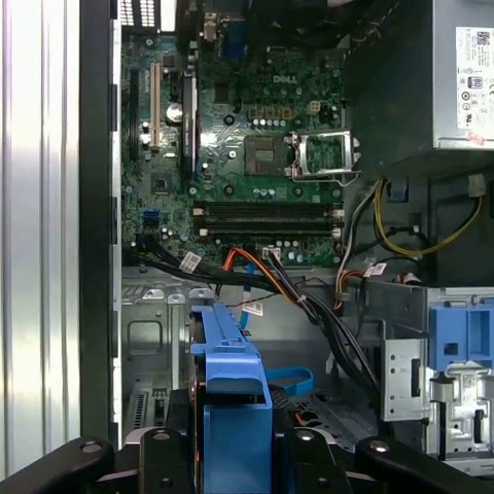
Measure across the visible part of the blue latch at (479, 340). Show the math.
Physical span ≈ 4.5 cm
Edge pixels: (478, 304), (481, 364)
Span in the image = √((481 - 478)² + (364 - 304)²) = 60 px
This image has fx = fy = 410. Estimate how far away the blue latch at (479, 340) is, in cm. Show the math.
Depth = focal length · physical span / span in the image = 410 · 4.5 / 60 = 30.8 cm
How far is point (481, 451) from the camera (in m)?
0.308
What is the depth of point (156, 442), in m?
0.102
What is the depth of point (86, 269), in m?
0.267
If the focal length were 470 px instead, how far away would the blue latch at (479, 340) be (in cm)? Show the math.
Depth = focal length · physical span / span in the image = 470 · 4.5 / 60 = 35.2 cm
